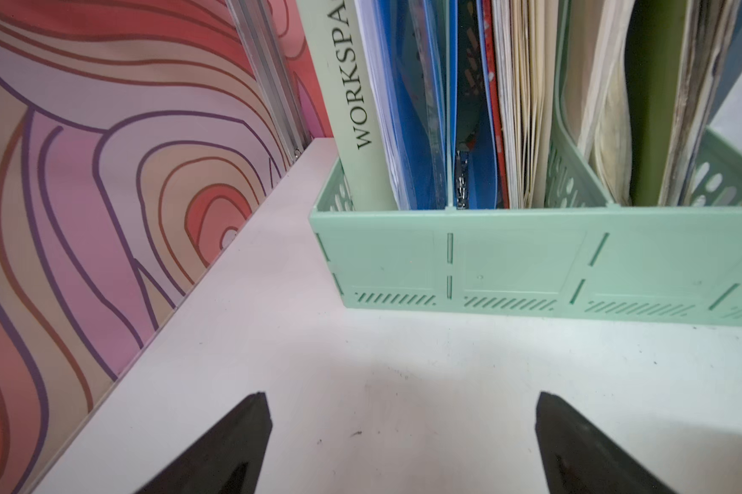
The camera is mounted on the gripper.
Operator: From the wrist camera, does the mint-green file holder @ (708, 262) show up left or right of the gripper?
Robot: right
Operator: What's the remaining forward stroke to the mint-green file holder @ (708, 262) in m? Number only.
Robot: 0.069
